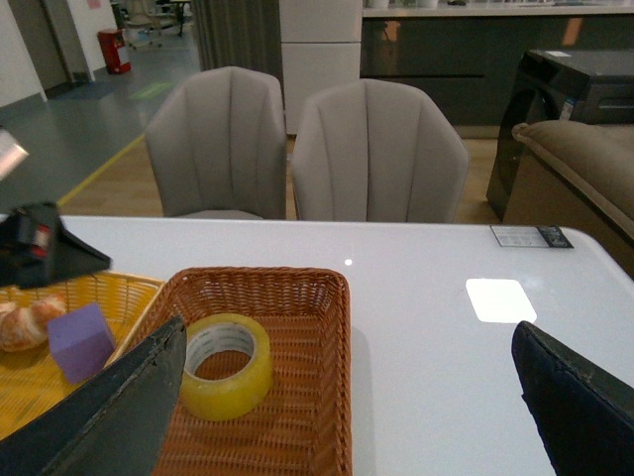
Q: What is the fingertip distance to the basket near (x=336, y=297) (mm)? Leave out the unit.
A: 418
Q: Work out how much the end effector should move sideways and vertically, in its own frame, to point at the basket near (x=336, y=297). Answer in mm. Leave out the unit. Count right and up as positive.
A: [16, -250]
